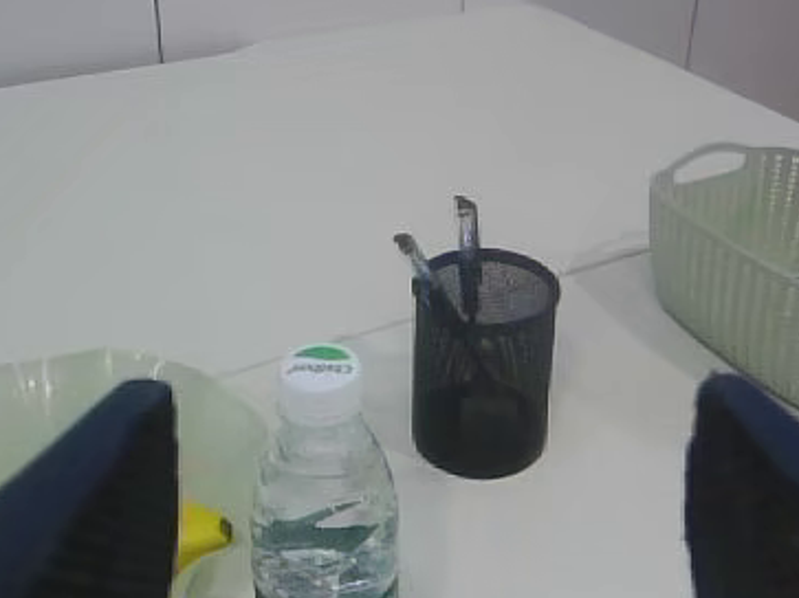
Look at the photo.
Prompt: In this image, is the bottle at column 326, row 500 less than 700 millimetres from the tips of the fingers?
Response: yes

